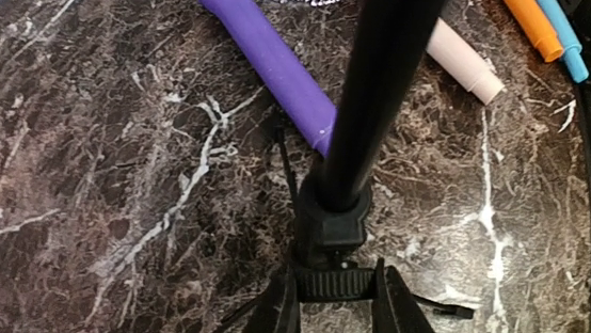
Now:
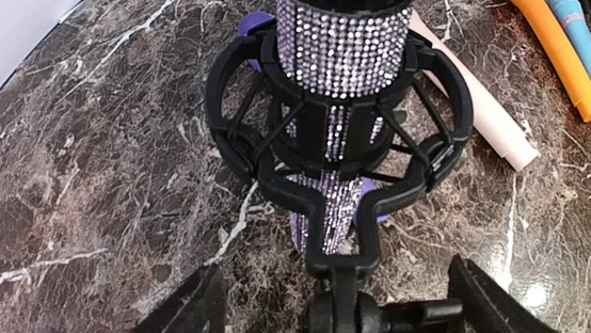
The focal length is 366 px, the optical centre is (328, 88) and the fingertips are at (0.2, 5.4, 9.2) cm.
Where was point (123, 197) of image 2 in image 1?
[75, 152]
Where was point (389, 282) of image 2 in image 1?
[367, 219]
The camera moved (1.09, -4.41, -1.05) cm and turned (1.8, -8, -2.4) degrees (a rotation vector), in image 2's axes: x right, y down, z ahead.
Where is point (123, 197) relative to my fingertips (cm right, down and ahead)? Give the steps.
In image 1: (75, 152)
Lens distortion: too large to triangulate
Estimated depth ≈ 27.6 cm
Right of the camera ≈ -17.9 cm
Down from the camera ≈ 9.5 cm
From the fingertips = (right, down, depth) - fingertips = (-17.9, 9.5, 27.6) - (0.2, 5.4, 9.2) = (-18.1, 4.1, 18.4) cm
Between the fingers? no
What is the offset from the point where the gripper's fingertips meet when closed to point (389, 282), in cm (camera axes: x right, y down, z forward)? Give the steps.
In image 1: (367, 219)
Lens distortion: too large to triangulate
Estimated depth ≈ 24.6 cm
Right of the camera ≈ 4.6 cm
Down from the camera ≈ 14.5 cm
From the fingertips = (right, down, depth) - fingertips = (4.6, 14.5, 24.6) - (0.2, 5.4, 9.2) = (4.4, 9.1, 15.4) cm
Between the fingers? no
